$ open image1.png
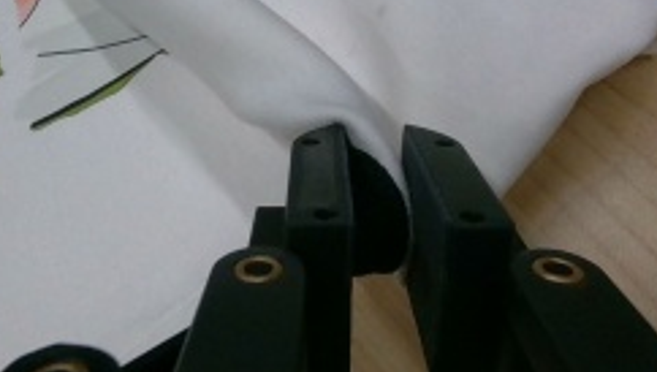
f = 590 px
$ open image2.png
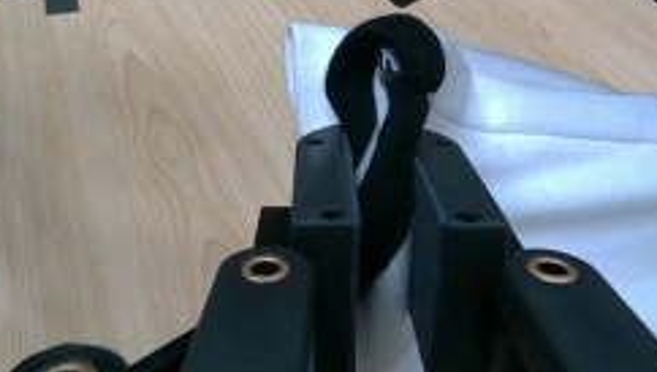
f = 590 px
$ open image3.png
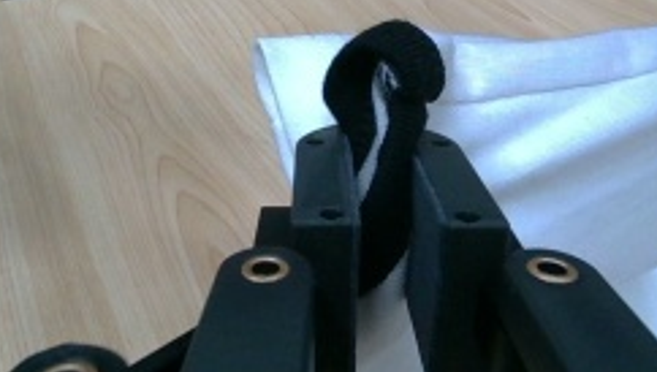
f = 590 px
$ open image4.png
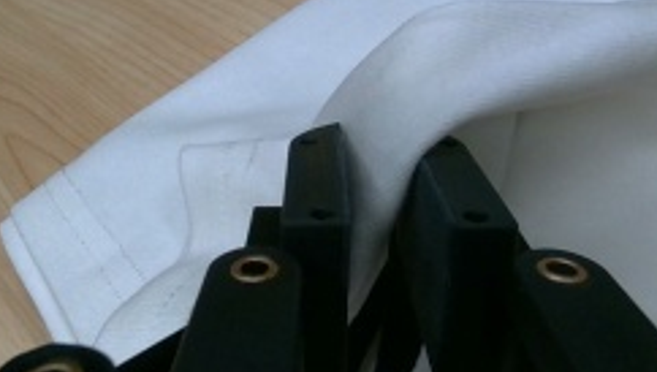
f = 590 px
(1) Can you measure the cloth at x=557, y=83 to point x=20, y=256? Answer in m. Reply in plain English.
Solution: Taking depth into account, the cloth at x=557, y=83 and point x=20, y=256 are 0.15 meters apart.
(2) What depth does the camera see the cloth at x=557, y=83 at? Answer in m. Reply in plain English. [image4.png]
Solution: The cloth at x=557, y=83 appears at a camera distance of 0.09 meters.
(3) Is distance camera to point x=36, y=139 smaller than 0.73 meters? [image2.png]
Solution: Yes.
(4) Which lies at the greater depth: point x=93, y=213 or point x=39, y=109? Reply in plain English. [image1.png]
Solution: Ranking point x=93, y=213 and point x=39, y=109 by depth, the farther comes out as point x=39, y=109.
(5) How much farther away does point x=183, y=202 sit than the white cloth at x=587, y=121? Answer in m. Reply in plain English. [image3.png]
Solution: How much farther point x=183, y=202 is than the white cloth at x=587, y=121 from the camera: 0.14 meters.
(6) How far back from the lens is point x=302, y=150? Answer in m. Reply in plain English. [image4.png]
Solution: The picture puts point x=302, y=150 at a depth of 0.09 meters.
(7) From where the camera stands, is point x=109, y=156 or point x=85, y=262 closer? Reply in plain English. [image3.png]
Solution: Of point x=109, y=156 and point x=85, y=262, nearest the camera position is point x=85, y=262.
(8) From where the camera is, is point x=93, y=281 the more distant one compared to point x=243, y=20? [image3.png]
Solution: No.
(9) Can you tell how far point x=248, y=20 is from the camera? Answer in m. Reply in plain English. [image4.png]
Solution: By my estimate, point x=248, y=20 is 0.23 meters from the camera.
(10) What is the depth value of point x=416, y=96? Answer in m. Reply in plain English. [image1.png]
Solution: Seen from the camera, point x=416, y=96 lies at a depth of 0.14 meters.
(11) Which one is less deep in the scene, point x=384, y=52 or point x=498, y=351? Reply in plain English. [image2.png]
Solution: Of point x=384, y=52 and point x=498, y=351, nearest the camera position is point x=498, y=351.
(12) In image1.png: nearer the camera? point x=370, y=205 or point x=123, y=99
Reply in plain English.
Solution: Measured from the camera, the closer of point x=370, y=205 and point x=123, y=99 is point x=370, y=205.
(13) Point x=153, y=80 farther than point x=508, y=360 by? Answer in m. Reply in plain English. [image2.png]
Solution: The range offset of point x=153, y=80 beyond point x=508, y=360 is 0.27 meters.
